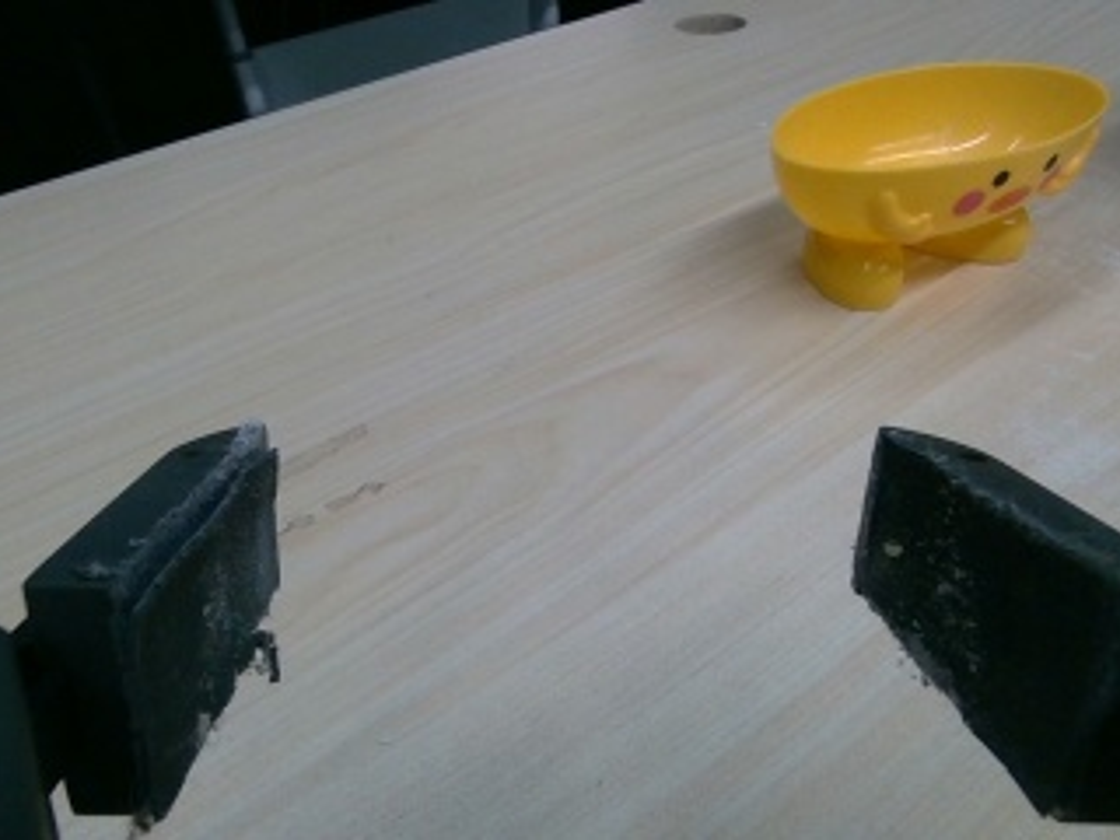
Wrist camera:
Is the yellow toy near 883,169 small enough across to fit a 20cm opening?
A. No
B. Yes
B. Yes

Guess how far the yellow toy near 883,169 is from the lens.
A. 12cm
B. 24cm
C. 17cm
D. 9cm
B. 24cm

